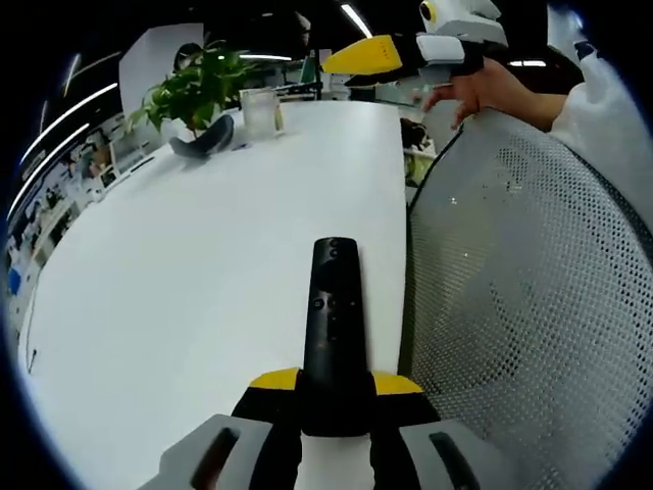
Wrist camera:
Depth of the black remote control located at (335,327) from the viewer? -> 122 millimeters
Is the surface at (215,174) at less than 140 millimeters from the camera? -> nope
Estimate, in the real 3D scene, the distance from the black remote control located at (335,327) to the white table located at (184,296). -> 147 millimeters
